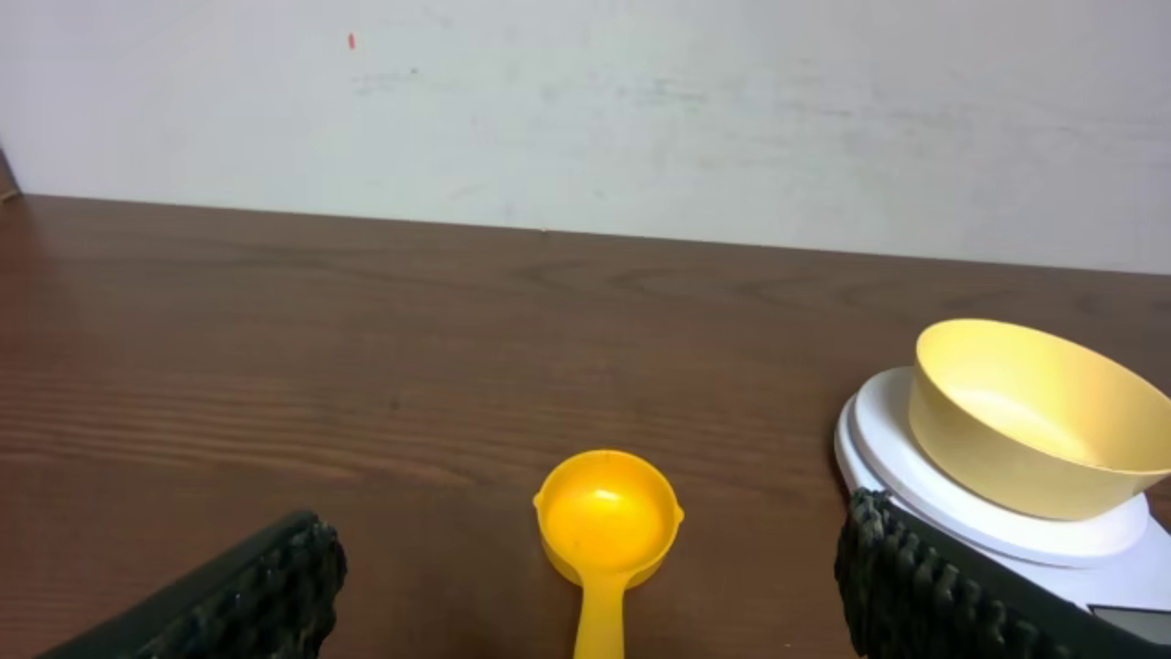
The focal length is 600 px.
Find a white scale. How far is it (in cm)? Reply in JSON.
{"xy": [1095, 559], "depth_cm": 26.6}
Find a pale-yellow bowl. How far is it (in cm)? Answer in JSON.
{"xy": [1038, 421], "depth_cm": 32.9}
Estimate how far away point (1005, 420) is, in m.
0.329
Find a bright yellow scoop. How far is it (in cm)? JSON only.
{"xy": [608, 506], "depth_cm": 29.2}
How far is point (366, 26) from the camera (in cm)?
51.0
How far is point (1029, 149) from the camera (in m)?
0.571
